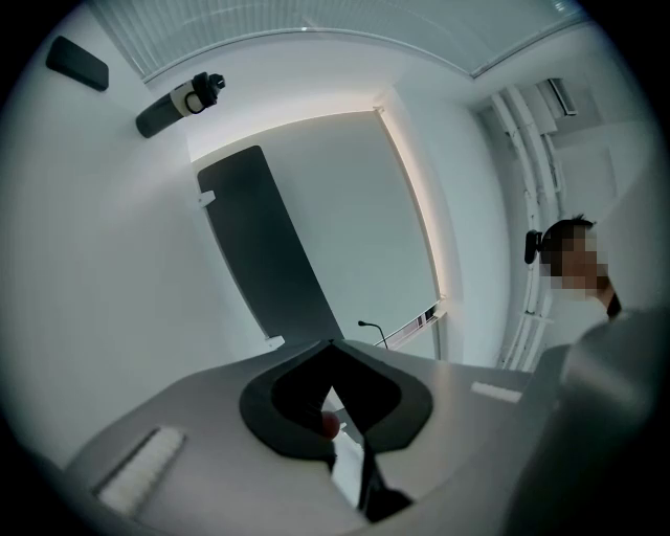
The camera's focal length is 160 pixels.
larger camera distance the point at (300, 228) or the point at (213, 236): The point at (300, 228)
larger camera distance the point at (430, 224) or the point at (446, 215): The point at (430, 224)
larger camera distance the point at (243, 274) or the point at (460, 325): The point at (460, 325)
the point at (360, 293) distance from lens: 745 millimetres
